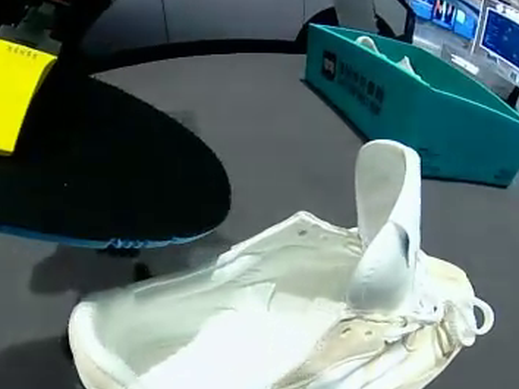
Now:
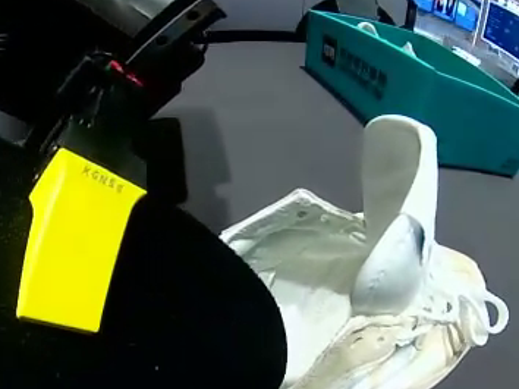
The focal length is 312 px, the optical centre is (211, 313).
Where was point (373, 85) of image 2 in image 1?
[370, 100]
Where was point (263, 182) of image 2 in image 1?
[260, 197]
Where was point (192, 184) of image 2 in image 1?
hidden
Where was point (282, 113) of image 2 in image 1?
[280, 127]
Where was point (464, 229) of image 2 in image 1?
[456, 239]
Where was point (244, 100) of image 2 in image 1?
[243, 114]
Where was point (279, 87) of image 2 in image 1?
[278, 100]
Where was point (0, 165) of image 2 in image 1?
moved
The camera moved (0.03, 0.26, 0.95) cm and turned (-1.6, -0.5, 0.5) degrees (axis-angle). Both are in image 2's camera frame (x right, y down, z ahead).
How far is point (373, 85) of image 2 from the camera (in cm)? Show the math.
In image 1: (370, 100)
Lens distortion: too large to triangulate
Depth: about 30.2 cm
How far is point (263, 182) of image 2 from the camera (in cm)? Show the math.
In image 1: (260, 197)
Lens distortion: too large to triangulate
Depth: about 29.5 cm
